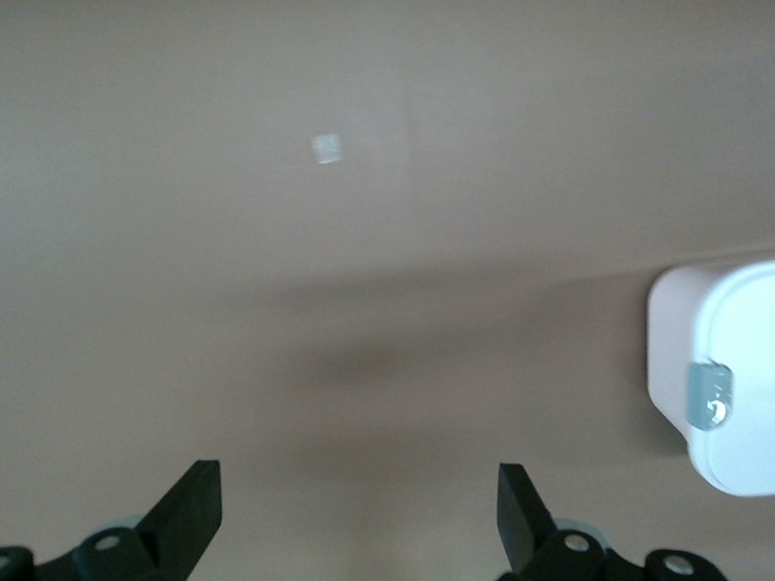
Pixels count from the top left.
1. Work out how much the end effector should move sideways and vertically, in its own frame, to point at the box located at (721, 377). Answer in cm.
right 31.2; down 3.5
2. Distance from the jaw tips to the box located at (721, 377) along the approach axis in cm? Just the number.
26.0
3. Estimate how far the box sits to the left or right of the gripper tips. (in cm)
right 31.2
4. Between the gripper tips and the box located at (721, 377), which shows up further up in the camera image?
the box located at (721, 377)
